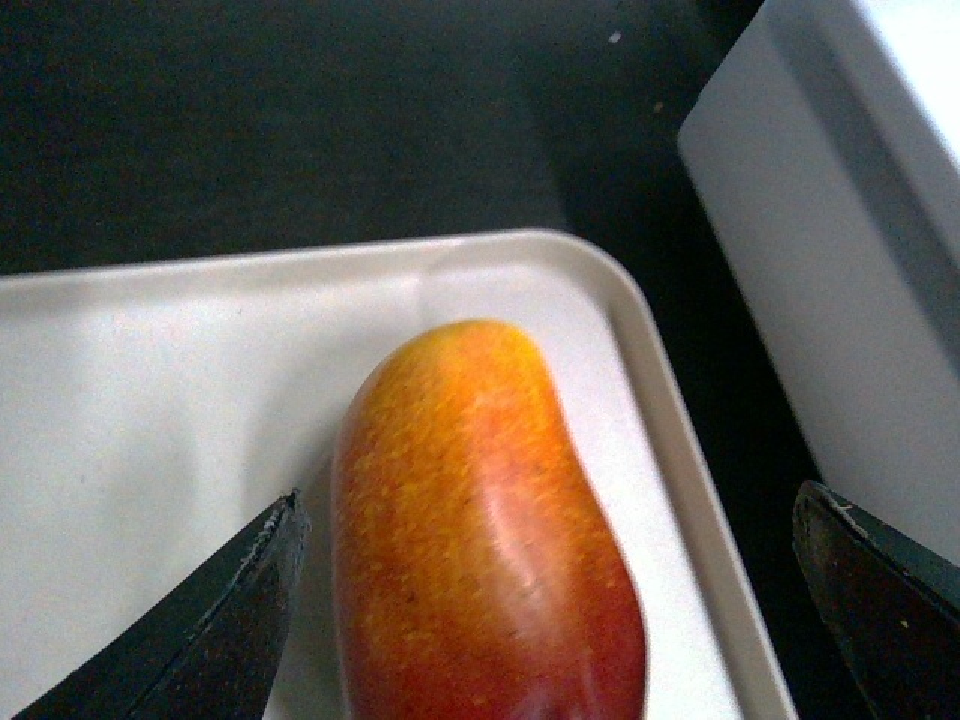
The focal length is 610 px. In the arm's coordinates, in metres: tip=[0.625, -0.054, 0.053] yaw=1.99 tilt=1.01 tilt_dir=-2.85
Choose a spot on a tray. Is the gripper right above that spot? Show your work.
Tray: at (174, 393)
Going straight down, the gripper lands at: (529, 528)
Gap right in the image: about -0.087 m
Gap up in the image: about 0.049 m
Image right, in the arm's axes = (cos(yaw), sin(yaw)) = (cos(1.99), sin(1.99)) = (-0.407, 0.913)
Image up, in the arm's axes = (-sin(yaw), cos(yaw)) = (-0.913, -0.407)
Move = gap right * image right + gap up * image up = -0.087 * (-0.407, 0.913) + 0.049 * (-0.913, -0.407) = (-0.009, -0.099) m
New position = tip + move = (0.625, -0.054) + (-0.009, -0.099) = (0.616, -0.153) m
Length of the move = sqrt((-0.009)^2 + (-0.099)^2) = 0.099 m
Lined up (within 0.02 m)? 0.099 >= 0.02, so no
